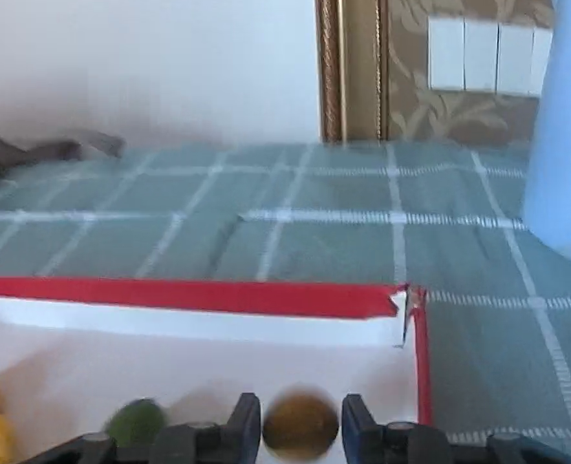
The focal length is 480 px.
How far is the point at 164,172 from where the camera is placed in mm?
502

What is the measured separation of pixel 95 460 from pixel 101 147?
562mm

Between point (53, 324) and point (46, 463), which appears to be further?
point (53, 324)

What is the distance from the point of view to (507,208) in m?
0.38

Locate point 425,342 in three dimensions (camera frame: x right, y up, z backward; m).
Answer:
(0.060, -0.047, -0.197)

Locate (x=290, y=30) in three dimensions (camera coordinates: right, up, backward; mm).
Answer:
(5, 284, -638)

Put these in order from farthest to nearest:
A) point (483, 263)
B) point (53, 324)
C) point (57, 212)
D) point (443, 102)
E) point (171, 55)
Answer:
point (171, 55) > point (443, 102) > point (57, 212) > point (483, 263) > point (53, 324)

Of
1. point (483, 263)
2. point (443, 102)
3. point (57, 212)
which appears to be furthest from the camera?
point (443, 102)

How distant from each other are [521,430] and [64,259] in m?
0.34

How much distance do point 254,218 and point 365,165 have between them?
0.497 feet

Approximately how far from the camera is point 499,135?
0.57 meters

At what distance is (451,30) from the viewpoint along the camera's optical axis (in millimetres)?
521

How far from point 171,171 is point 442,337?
346mm

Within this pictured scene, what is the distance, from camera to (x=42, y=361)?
0.25 m

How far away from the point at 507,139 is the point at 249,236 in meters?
0.40

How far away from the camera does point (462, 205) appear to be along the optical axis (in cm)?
38.7

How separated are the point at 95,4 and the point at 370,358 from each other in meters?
0.68

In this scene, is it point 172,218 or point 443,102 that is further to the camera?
point 443,102

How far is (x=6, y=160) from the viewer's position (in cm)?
57.2

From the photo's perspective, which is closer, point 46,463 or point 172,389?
point 46,463

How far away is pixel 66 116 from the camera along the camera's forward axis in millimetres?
739

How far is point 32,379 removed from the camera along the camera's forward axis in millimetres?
237

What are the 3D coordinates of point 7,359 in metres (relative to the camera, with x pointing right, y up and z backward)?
(-0.172, -0.073, -0.253)
